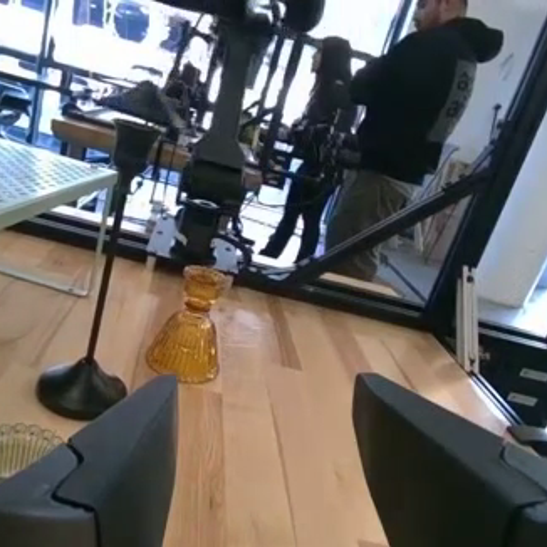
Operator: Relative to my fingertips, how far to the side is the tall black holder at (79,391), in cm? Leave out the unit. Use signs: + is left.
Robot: 12.0
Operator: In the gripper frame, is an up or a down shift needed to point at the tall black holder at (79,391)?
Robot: down
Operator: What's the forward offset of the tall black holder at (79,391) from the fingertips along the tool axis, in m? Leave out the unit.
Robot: 0.278
